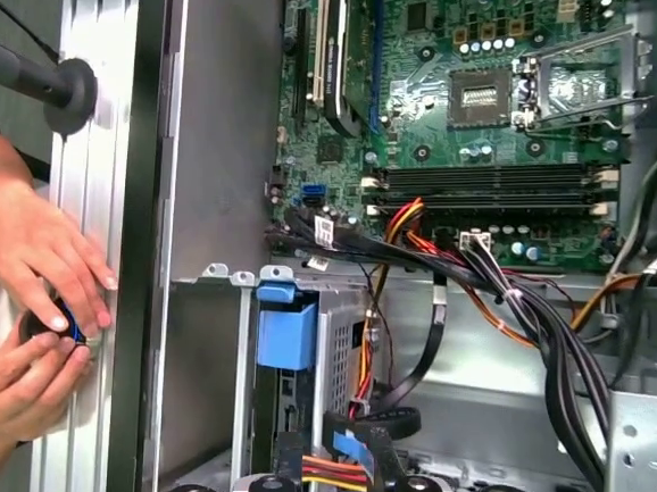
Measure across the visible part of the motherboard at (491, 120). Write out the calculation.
Real size ≈ 24.6 cm
Opposite edges: (280, 101), (623, 133)
Apparent size = √((623 − 280)² + (133 − 101)²) = 344 px
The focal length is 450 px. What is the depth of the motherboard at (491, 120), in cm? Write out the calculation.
Distance from the camera = focal length × real size / apparent size = 450 × 24.6 / 344 = 32.2 cm
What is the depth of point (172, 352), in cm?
26.6
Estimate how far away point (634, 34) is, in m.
0.27
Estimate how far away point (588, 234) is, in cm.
28.7
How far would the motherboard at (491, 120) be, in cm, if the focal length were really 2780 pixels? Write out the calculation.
Distance from the camera = focal length × real size / apparent size = 2780 × 24.6 / 344 = 198.8 cm
